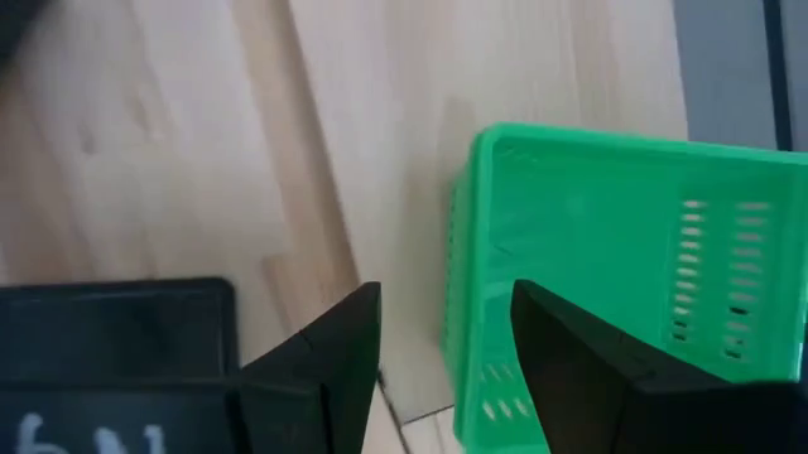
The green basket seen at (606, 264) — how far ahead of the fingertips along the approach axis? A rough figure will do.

0.10 m

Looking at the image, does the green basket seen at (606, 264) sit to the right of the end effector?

Yes

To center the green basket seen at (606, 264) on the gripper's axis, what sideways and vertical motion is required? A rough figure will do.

Right 0.10 m; down 0.04 m

